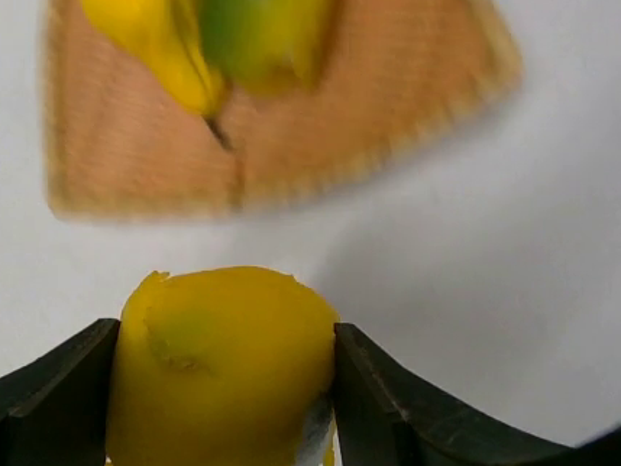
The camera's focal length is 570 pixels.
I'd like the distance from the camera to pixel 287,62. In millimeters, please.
Roughly 241 mm from the viewpoint.
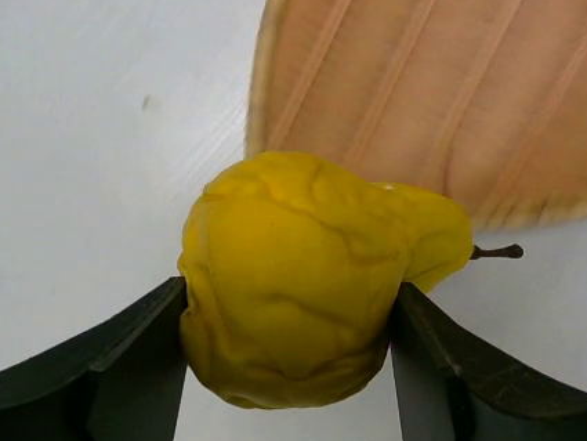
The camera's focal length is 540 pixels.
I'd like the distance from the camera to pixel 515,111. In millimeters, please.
Roughly 264 mm from the viewpoint.
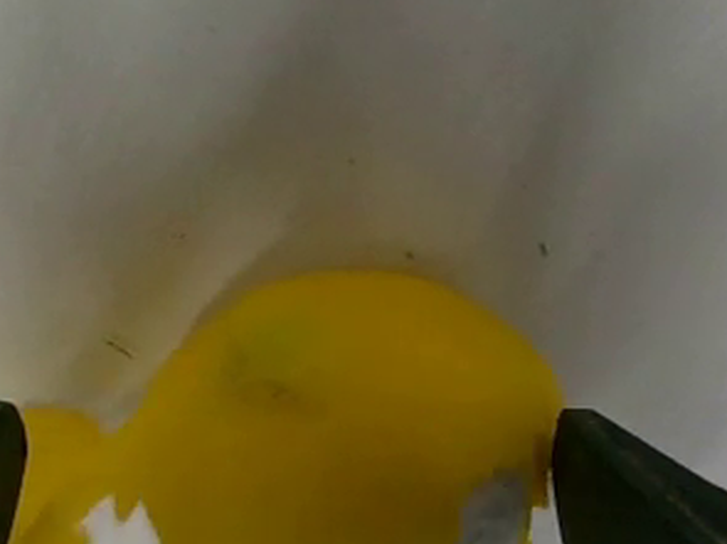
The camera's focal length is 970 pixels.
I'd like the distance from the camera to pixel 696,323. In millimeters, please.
Roughly 182 mm from the viewpoint.
